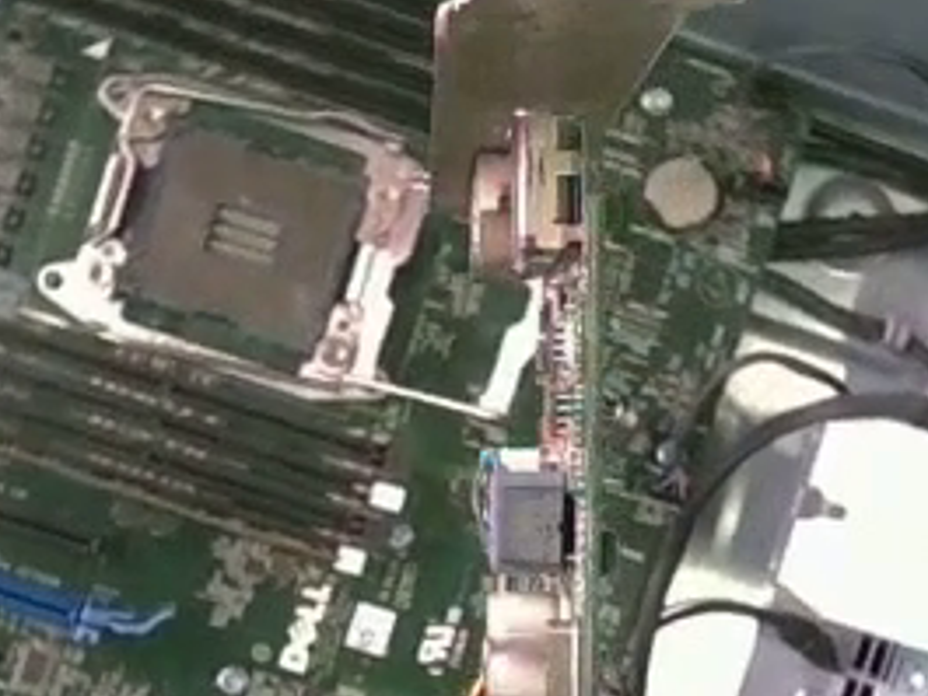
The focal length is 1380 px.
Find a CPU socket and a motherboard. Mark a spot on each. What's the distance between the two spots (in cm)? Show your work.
CPU socket: at (253, 229), depth ≈ 38.9 cm
Motherboard: at (36, 638), depth ≈ 39.2 cm
Gap in the image plane ≈ 13.1 cm
Depth gap = 39.2 − 38.9 = 0.3 cm
Total distance = √(gap in the image plane² + depth gap²) = √(13.1² + 0.3²) = 13.1 cm
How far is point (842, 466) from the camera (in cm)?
31.8
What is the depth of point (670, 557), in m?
0.39
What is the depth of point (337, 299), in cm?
39.0
